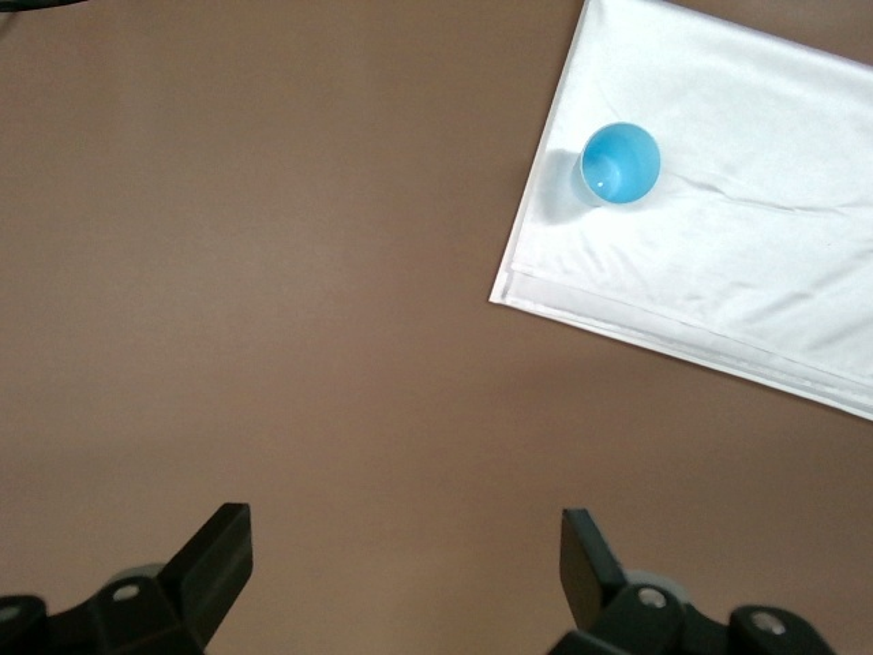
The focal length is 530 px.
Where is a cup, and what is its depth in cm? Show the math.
Location: (621, 163)
Edges: (593, 135), (648, 191)
Span in pixels = sqrt((648 - 593)**2 + (191 - 135)**2) = 78 px
True span ~ 8.0 cm
Distance = focal length * true span / span in pixels = 530 * 8.0 / 78 = 54.4 cm
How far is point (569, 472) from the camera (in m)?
0.61
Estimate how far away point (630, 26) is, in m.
0.56
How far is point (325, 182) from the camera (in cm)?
58.1
